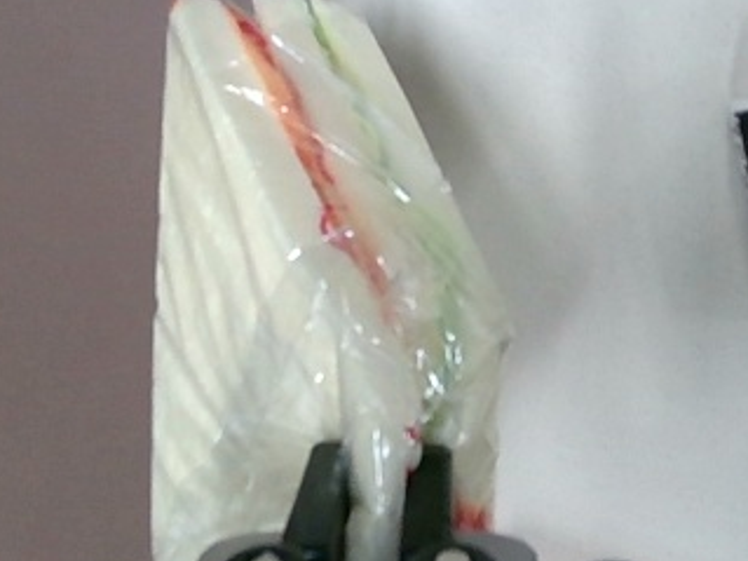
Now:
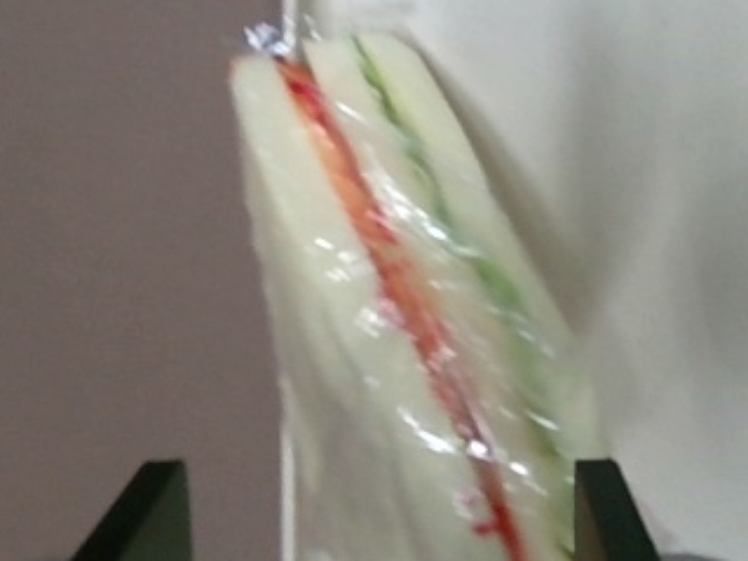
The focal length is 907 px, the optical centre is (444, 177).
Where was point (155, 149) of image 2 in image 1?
hidden
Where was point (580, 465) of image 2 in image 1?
on the gripper
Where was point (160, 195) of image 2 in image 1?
hidden
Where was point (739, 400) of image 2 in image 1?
[684, 335]
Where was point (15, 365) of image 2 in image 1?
[56, 310]
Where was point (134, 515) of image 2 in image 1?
on the gripper
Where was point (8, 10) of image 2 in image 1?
out of view
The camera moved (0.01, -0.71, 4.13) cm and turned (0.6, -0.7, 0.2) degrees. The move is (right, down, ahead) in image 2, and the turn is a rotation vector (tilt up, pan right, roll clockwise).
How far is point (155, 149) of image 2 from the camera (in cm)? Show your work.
Match in image 1: hidden, so can't triangulate
Depth ≈ 25.9 cm
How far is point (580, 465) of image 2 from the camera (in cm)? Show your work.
Match in image 1: it moves with the camera, so can't triangulate
Depth ≈ 13.9 cm
